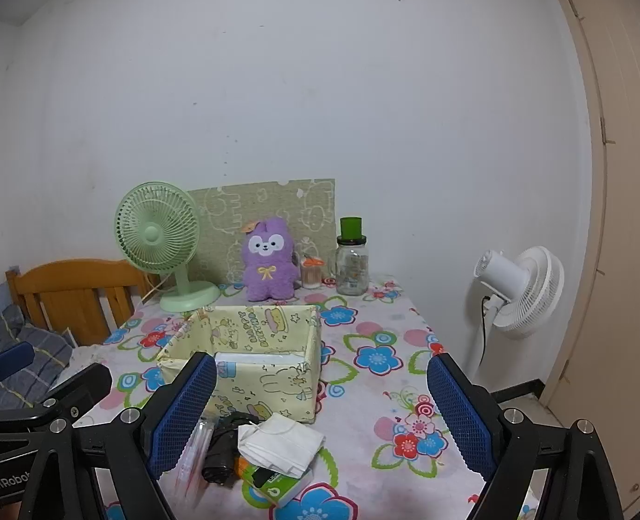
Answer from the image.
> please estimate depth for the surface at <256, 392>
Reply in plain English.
The camera sees the surface at <256, 392> at a depth of 29.9 centimetres.
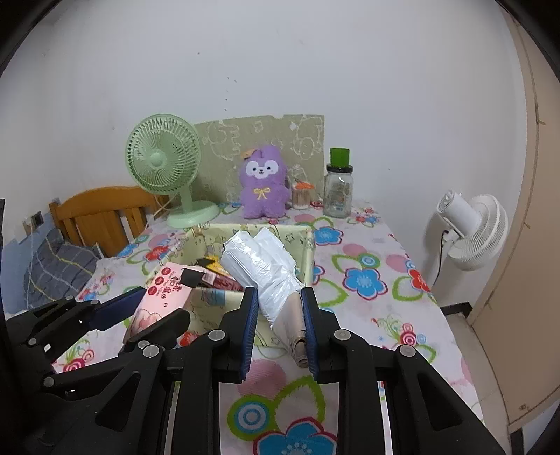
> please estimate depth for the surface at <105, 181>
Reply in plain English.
The camera sees the surface at <105, 181> at a depth of 68.4 centimetres.
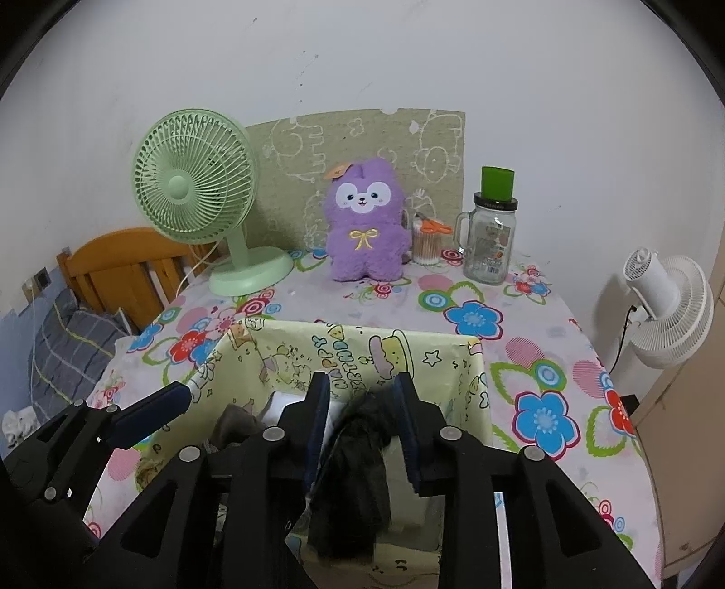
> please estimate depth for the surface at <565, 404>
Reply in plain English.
The camera sees the surface at <565, 404> at a depth of 22.5 centimetres.
